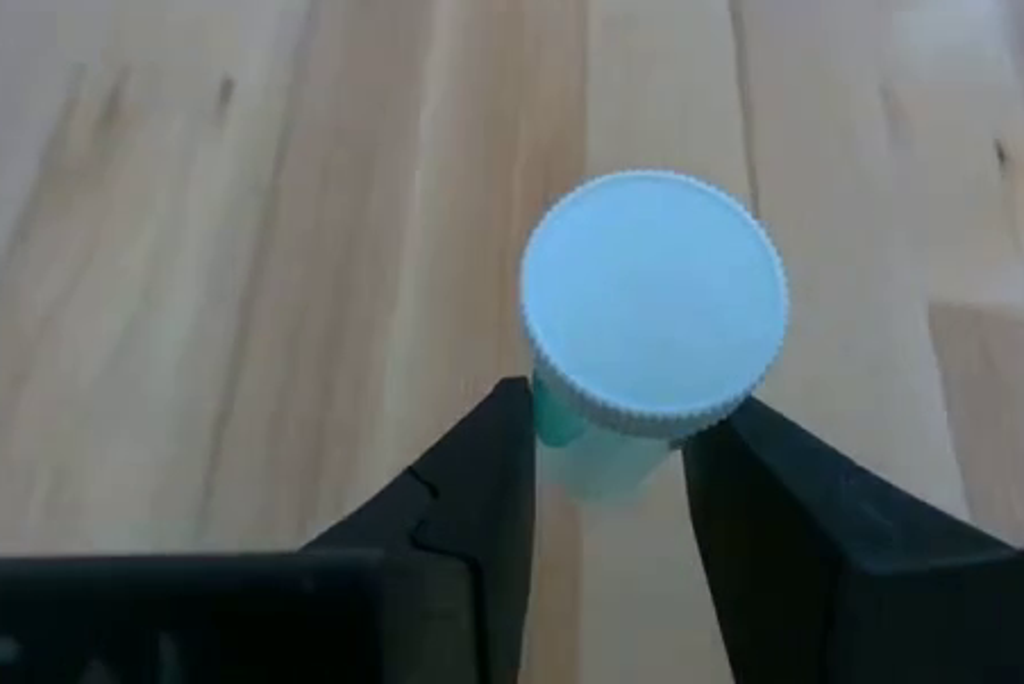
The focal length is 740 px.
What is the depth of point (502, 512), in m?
0.07
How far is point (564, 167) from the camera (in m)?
0.19
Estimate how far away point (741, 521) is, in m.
0.08
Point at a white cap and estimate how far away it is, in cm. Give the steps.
Pixel: (652, 278)
Edge pixels: (653, 171), (653, 437)
Size in pixels = 437 - 171 = 266 px
Actual size ~ 2.7 cm
Depth = focal length * actual size / size in pixels = 740 * 2.7 / 266 = 7.5 cm
